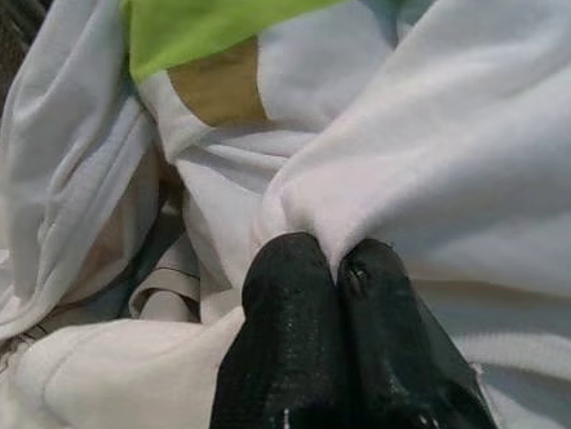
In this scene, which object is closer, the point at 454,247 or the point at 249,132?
the point at 454,247

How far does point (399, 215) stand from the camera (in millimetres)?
93

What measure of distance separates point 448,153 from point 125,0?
13.1 centimetres

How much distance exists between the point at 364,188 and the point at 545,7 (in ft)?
0.224

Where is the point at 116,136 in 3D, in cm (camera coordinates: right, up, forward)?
(-6.1, 2.8, 18.8)

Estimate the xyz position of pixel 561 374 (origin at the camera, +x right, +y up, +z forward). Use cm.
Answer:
(5.5, -3.2, 10.3)

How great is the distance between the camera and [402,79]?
131 mm

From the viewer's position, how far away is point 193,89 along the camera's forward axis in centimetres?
16.4

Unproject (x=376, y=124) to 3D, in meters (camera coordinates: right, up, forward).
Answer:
(0.021, 0.020, 0.119)

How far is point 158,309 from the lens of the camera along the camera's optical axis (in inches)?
7.92

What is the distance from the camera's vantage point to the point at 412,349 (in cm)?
6.5

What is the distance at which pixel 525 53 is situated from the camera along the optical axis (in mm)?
119

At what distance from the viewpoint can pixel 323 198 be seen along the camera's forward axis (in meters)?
0.102

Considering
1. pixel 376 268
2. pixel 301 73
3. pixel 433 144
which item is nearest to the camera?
pixel 376 268

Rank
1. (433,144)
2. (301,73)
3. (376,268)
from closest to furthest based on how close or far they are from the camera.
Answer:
(376,268)
(433,144)
(301,73)

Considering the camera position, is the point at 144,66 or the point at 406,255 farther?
the point at 144,66

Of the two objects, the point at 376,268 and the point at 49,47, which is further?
the point at 49,47

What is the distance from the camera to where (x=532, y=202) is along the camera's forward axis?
0.314 feet

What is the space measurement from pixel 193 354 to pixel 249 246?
34 millimetres

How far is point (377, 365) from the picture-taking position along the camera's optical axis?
0.209 ft

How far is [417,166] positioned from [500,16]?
5.4cm
